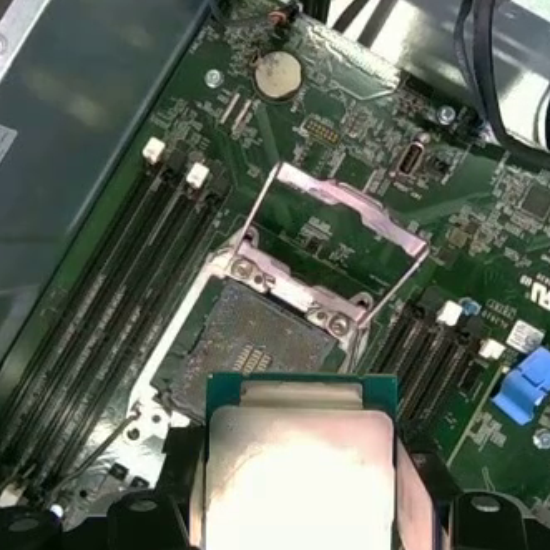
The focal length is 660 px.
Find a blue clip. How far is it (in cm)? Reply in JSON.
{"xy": [540, 371], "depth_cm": 27.0}
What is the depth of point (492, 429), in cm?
27.2
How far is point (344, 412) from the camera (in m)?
0.154
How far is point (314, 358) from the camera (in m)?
0.272
